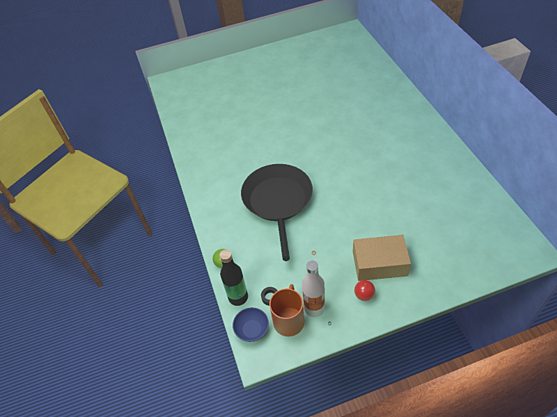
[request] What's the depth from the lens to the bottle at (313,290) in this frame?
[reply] 1.31 m
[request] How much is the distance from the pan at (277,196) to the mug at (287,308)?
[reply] 0.42 m
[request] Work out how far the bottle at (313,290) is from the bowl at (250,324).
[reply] 0.23 m
